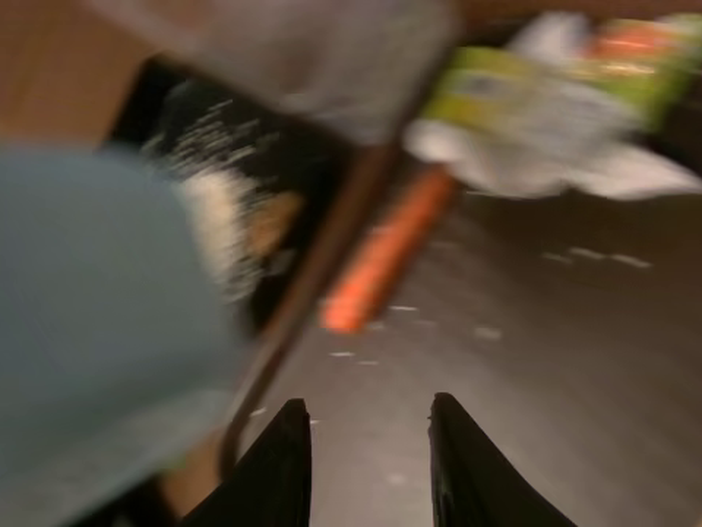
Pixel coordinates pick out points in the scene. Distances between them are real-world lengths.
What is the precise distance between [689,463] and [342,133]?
0.997ft

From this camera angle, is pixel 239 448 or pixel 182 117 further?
pixel 182 117

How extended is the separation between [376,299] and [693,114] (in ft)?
0.692

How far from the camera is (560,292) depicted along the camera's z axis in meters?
0.271

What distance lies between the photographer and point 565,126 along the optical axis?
10.16 inches

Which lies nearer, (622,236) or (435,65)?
(622,236)

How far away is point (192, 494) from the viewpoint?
15.87 inches

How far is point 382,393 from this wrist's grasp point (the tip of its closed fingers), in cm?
23.4

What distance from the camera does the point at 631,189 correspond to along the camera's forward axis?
0.817ft

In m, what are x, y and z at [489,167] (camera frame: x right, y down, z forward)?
(0.086, -0.059, 0.291)

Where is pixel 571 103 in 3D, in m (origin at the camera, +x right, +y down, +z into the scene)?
(0.125, -0.091, 0.263)

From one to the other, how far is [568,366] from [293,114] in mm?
290

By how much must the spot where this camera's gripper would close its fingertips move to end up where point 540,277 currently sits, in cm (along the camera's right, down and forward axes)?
(11.0, -2.6, 18.4)

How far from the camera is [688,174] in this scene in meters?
0.239

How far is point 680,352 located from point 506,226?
0.115 m

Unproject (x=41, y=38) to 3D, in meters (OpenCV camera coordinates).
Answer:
(-0.452, -0.329, 0.704)

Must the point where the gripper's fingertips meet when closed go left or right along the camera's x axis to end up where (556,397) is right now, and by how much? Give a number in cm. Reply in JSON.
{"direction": "right", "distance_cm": 11.3}

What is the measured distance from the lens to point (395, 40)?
298mm

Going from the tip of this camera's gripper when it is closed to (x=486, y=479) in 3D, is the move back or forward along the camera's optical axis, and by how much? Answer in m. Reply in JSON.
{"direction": "back", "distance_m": 0.032}

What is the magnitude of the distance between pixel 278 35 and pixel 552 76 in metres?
0.262

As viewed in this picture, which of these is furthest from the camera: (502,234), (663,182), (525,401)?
(502,234)

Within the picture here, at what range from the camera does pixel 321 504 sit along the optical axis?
13.19 inches

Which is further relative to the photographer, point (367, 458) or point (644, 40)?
point (367, 458)

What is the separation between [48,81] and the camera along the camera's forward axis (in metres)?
0.670

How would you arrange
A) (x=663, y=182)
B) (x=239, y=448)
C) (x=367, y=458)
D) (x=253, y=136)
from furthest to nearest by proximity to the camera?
1. (x=253, y=136)
2. (x=239, y=448)
3. (x=367, y=458)
4. (x=663, y=182)

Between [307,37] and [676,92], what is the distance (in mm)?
288

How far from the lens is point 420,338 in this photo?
314mm
